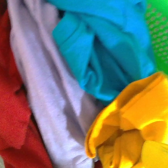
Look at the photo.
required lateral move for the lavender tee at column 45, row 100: left
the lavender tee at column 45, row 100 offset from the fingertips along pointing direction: 7 cm
